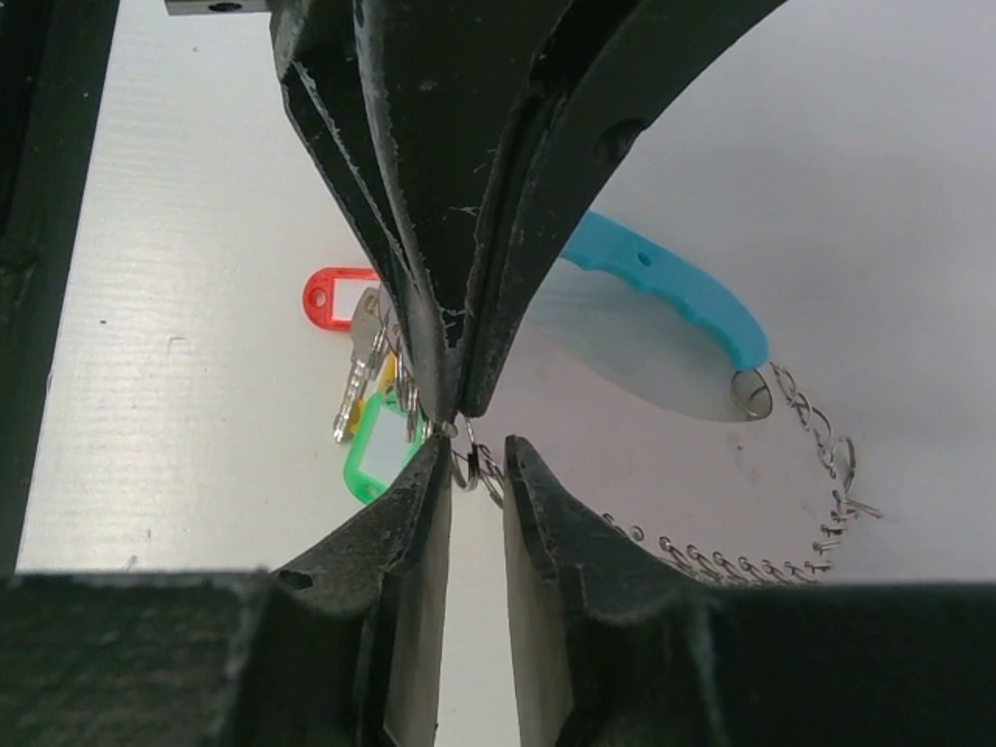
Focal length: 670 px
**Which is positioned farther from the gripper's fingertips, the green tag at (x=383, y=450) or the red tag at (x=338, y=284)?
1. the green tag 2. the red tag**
2

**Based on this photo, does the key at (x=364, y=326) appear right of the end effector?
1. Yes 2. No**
2

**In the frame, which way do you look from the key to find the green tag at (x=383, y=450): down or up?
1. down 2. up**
1

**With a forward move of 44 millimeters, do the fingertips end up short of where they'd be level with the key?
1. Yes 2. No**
1

